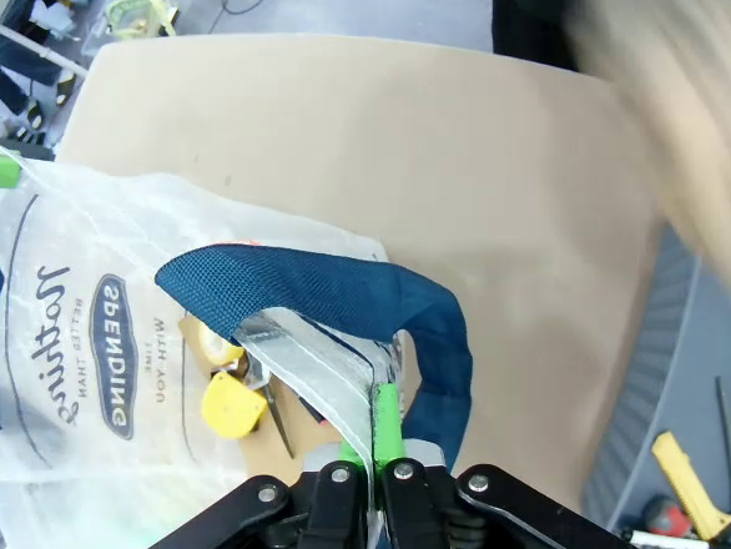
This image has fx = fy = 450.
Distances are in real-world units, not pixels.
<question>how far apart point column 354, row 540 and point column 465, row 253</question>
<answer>Best guess: 29.9 centimetres.</answer>
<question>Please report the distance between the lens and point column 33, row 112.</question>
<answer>It's roughly 190.8 centimetres from the lens.</answer>
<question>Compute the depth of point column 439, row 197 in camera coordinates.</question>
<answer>Point column 439, row 197 sits about 37.3 centimetres away.</answer>
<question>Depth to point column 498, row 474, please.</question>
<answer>About 9.3 centimetres.</answer>
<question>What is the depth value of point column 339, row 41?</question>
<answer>Maybe 42.6 centimetres.</answer>
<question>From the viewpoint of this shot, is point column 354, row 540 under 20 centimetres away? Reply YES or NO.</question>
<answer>YES</answer>
